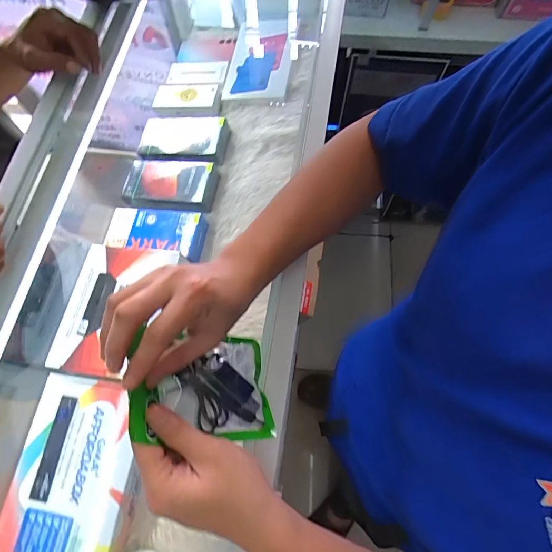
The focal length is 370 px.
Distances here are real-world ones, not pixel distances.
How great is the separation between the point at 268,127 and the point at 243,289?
1.782ft

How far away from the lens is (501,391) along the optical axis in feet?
0.762

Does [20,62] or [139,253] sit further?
[139,253]

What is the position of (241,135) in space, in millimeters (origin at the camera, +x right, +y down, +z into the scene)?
(-73, -299, 787)

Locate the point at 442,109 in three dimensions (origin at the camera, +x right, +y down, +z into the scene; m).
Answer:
(0.142, -0.143, 0.318)

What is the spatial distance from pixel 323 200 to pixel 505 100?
18.8 centimetres

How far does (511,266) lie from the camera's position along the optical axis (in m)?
0.240

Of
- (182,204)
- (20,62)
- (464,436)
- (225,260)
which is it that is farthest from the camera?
(182,204)

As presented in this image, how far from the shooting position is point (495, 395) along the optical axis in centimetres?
23.6

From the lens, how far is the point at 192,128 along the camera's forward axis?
0.850 m

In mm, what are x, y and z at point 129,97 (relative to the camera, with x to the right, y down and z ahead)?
(-590, -720, 1499)

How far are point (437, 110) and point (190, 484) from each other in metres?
0.361

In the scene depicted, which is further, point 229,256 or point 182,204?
point 182,204

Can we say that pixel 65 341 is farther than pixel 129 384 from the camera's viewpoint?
Yes

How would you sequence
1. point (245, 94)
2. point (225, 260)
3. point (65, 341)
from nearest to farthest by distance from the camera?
point (225, 260)
point (65, 341)
point (245, 94)

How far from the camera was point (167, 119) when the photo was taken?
32.24 inches

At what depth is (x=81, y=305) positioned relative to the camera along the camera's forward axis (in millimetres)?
624

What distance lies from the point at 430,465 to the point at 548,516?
0.099 meters

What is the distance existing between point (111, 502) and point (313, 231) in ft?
1.562

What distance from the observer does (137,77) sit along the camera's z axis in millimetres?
1402

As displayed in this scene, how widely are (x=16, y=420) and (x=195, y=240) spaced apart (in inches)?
15.76

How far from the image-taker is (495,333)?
244mm

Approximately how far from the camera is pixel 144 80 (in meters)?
1.421
